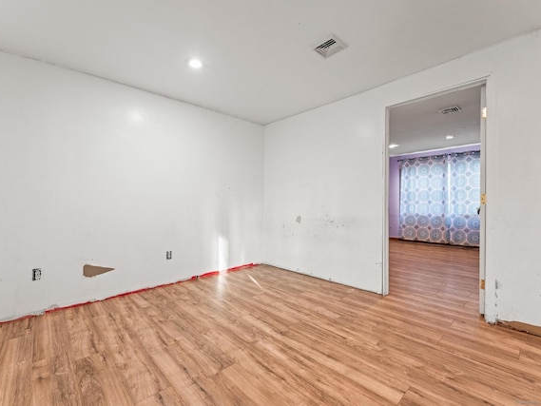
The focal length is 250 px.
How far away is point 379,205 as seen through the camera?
3.09m

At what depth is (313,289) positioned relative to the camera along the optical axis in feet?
10.6

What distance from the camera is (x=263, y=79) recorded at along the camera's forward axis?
2907 millimetres

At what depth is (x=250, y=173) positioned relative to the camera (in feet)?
14.4

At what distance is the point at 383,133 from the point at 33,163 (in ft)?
12.5

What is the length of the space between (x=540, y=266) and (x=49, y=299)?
14.8ft

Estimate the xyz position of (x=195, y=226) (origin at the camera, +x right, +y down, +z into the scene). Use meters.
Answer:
(-1.12, 0.35, 3.60)

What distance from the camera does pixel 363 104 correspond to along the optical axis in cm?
324

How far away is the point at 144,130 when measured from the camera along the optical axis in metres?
3.10

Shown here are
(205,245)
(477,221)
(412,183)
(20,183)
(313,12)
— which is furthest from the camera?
(412,183)

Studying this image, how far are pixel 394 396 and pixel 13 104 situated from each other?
384cm

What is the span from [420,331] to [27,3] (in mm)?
4011

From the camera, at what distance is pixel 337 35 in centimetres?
216

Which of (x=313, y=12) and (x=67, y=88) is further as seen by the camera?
(x=67, y=88)

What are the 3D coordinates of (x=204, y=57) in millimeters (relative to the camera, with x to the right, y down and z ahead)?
(-663, -1454, 2432)

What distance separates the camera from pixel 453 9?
6.21 ft

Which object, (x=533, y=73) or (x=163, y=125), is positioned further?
(x=163, y=125)

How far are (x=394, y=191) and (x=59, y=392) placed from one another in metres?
8.12

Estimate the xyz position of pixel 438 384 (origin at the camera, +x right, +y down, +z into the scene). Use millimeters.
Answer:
(1013, 1099, 1536)

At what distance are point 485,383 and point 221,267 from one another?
10.4 ft

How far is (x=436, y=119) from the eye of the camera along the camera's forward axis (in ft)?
13.7

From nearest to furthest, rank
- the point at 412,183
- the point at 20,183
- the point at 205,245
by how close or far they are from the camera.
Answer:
1. the point at 20,183
2. the point at 205,245
3. the point at 412,183

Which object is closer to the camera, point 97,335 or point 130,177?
point 97,335
